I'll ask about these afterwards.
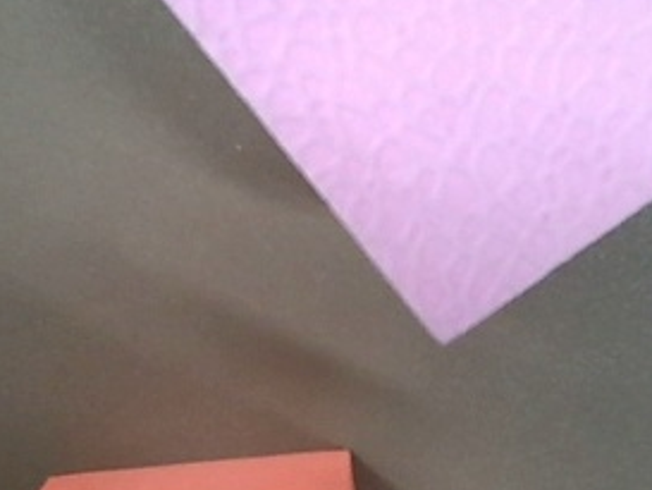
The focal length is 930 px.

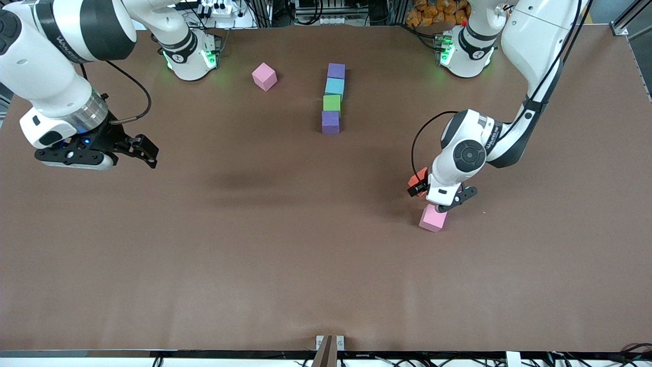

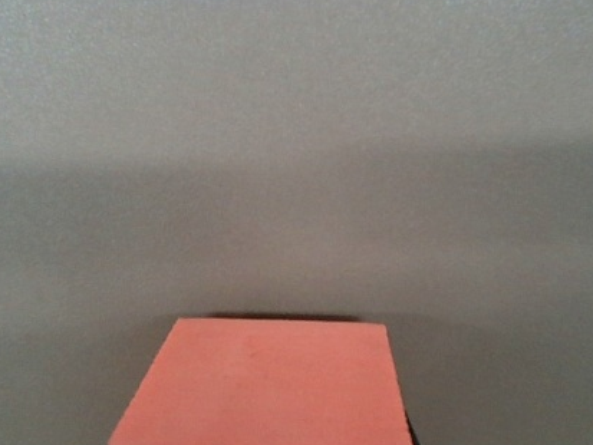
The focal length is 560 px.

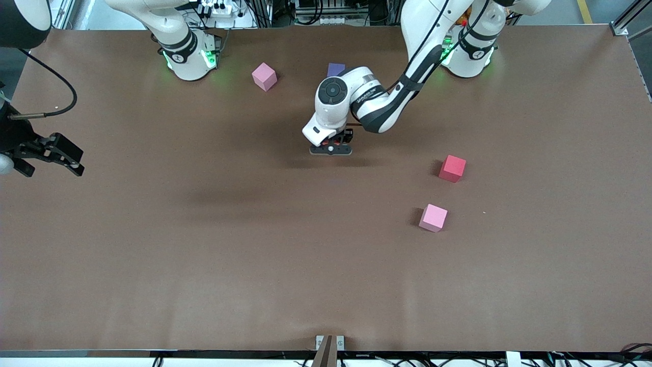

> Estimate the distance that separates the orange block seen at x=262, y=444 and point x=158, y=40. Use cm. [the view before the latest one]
11.0
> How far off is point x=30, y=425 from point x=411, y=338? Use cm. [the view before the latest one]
13.0
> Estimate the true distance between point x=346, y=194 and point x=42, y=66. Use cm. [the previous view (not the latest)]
9.4
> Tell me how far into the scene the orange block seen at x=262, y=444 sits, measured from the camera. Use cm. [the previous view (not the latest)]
11.1
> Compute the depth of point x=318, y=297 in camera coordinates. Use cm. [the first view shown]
17.4
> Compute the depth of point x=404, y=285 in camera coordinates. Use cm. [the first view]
11.1
